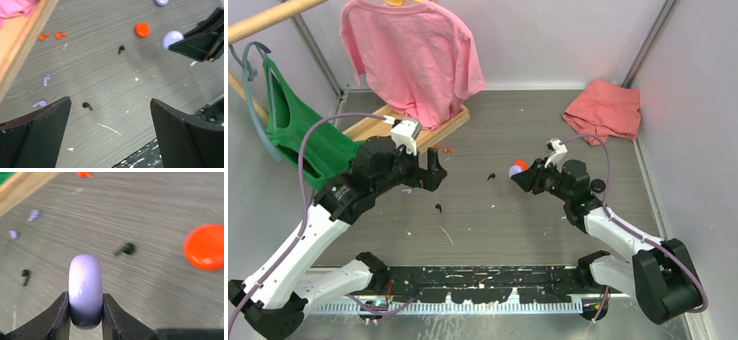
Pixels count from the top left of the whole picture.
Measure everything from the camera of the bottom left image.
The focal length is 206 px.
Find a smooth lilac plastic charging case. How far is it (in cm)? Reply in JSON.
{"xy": [85, 286], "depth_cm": 11.5}
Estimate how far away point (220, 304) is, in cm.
20.4
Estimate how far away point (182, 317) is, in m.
0.220
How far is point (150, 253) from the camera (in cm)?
26.2
